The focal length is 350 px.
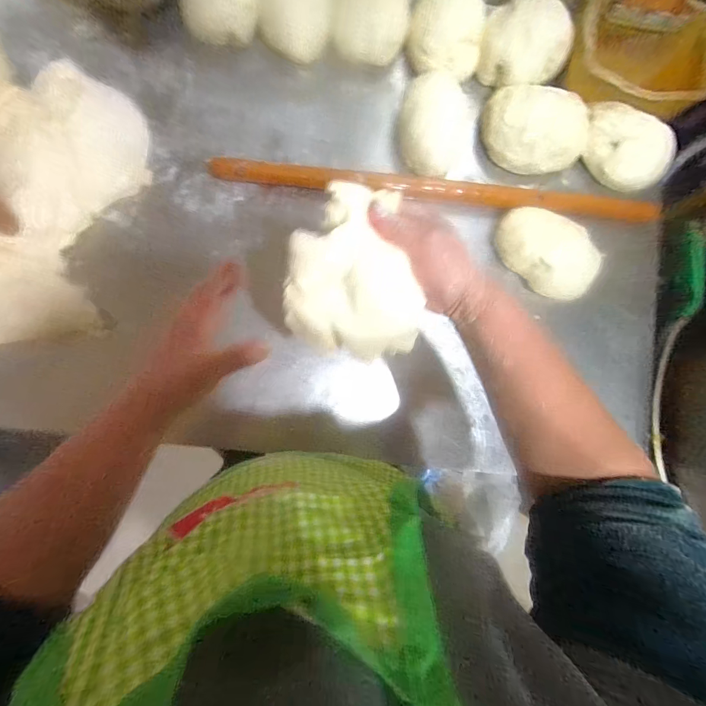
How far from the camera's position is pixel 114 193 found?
1.641ft

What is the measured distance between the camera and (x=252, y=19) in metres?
0.503

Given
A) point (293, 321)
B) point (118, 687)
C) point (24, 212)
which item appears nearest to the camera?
point (118, 687)

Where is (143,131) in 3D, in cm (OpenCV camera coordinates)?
(-30.1, -31.9, 50.8)

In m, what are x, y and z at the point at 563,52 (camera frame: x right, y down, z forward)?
(0.315, -0.450, 0.529)

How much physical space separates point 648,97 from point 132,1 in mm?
748

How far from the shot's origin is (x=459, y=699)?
15.9cm

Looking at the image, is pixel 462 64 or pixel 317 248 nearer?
pixel 317 248

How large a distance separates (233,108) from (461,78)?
13.71 inches

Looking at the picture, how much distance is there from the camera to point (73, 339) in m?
0.493

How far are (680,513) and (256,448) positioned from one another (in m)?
0.465

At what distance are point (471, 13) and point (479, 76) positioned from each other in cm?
7.8

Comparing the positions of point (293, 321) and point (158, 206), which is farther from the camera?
point (158, 206)

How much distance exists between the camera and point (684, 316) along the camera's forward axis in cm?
60.4

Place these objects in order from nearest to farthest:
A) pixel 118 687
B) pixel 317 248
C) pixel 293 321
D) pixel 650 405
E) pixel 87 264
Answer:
pixel 118 687 → pixel 317 248 → pixel 293 321 → pixel 87 264 → pixel 650 405

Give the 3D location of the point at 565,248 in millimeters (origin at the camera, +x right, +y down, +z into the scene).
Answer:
(314, -155, 522)

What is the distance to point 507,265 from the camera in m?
0.563

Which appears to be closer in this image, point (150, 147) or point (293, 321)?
point (293, 321)

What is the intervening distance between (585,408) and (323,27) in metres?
0.617

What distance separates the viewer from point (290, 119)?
0.544 m

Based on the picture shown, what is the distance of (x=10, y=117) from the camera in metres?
0.442

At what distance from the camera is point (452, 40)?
52.6cm

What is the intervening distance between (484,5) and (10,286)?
77.5cm
